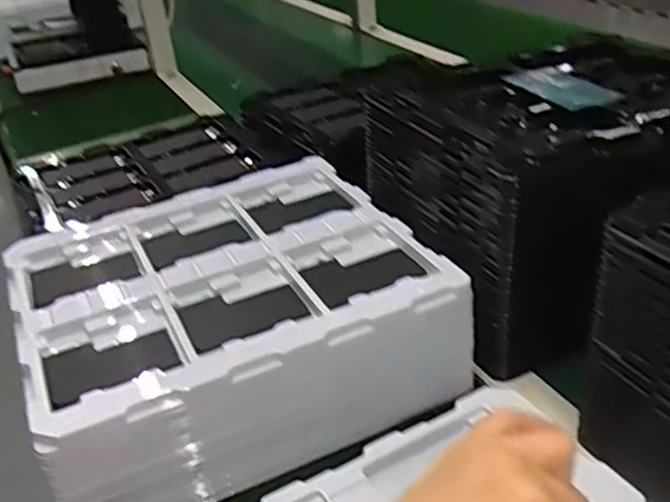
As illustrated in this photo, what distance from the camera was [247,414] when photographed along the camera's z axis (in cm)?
49.2

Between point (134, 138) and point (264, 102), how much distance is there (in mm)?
172

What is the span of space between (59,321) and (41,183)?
12.29 inches

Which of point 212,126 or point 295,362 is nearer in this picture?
point 295,362

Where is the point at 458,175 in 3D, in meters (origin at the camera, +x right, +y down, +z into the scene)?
(0.094, -0.057, 0.552)

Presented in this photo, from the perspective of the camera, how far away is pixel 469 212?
0.559 metres

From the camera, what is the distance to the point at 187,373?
1.585 ft

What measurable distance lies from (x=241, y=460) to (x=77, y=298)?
192mm

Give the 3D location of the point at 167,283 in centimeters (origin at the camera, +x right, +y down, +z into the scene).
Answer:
(-13.5, 2.6, 57.7)

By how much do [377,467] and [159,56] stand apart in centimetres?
112.5

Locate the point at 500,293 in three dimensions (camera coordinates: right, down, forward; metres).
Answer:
(0.125, 0.032, 0.544)

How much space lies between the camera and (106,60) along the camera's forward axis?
4.603 ft

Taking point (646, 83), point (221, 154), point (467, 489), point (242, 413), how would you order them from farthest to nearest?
point (221, 154) → point (646, 83) → point (242, 413) → point (467, 489)

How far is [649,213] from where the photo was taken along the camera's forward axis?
16.76 inches

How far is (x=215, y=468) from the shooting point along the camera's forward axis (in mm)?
499

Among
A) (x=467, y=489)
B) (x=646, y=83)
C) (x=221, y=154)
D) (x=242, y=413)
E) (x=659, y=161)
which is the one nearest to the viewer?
(x=467, y=489)

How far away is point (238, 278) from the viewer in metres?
0.580

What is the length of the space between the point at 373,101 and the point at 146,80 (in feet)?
2.927

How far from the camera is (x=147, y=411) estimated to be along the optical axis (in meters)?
0.461

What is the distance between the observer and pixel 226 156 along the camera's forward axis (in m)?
0.854

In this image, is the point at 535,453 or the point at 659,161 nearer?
the point at 535,453

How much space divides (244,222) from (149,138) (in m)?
0.321

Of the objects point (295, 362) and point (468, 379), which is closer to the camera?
point (295, 362)
